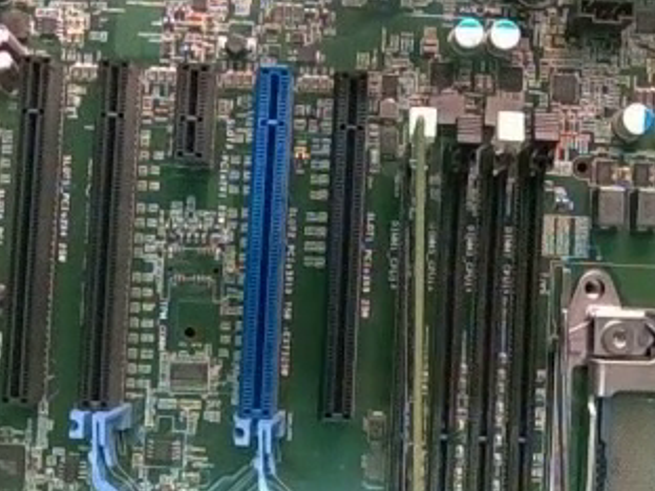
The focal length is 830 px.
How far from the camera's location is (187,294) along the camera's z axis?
225 millimetres

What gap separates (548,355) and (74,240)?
0.13 metres

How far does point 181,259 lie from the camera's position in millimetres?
225

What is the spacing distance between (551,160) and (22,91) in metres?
0.14

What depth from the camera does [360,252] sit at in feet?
0.73

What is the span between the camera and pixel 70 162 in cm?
22.6

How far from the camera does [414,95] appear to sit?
224mm

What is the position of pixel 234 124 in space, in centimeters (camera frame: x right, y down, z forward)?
(-2.5, -3.3, 22.5)

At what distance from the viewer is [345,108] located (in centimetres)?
21.8

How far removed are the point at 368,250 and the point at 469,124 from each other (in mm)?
44

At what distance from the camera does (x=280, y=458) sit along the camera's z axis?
0.728ft

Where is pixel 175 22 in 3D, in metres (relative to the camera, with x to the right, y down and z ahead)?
(-0.041, -0.061, 0.227)

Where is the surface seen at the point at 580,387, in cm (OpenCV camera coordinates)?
(6.8, 3.8, 21.8)

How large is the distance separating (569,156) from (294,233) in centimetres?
7.8

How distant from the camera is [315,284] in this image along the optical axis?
0.22 m

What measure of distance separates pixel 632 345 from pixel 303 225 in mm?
93

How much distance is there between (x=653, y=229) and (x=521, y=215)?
1.45 inches

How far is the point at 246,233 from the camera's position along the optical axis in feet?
0.74
